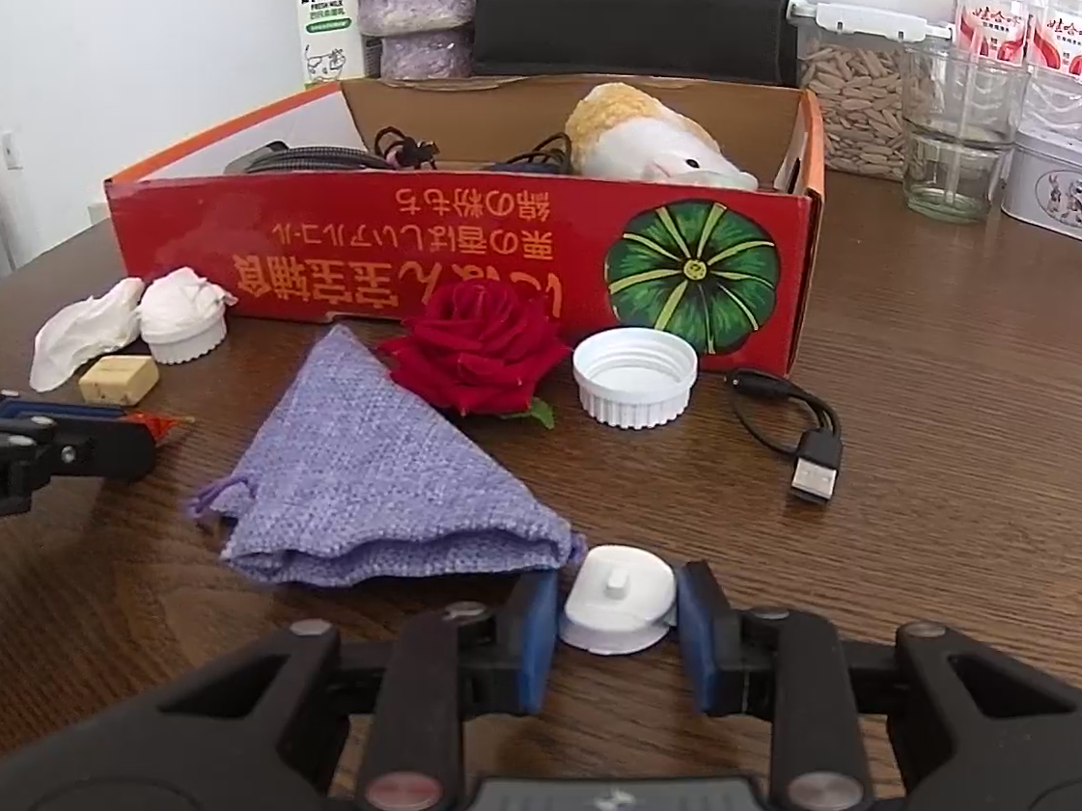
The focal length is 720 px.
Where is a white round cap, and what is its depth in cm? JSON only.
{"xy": [618, 599], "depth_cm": 15.3}
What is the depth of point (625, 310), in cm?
25.3
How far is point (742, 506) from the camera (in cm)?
20.4
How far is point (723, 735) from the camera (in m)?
0.143
